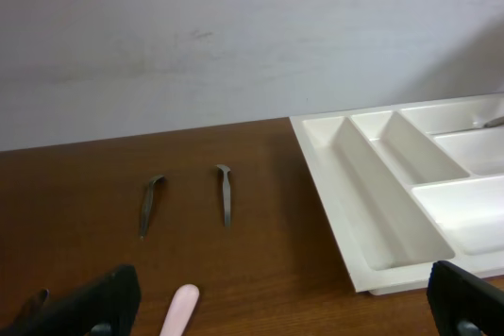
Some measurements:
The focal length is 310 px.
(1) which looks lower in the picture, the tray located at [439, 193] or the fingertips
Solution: In the picture, the fingertips appear lower than the tray located at [439, 193].
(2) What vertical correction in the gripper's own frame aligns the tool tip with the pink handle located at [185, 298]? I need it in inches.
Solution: Move the gripper 6.0 in down.
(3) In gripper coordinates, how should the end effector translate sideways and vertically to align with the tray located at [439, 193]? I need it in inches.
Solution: Move 6.5 in to the right and 3.7 in down.
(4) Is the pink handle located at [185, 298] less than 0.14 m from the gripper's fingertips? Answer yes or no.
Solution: No
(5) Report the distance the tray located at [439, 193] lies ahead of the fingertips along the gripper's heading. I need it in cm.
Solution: 21.5 cm ahead.
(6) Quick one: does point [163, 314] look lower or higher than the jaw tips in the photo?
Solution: Point [163, 314] is lower in the photo.
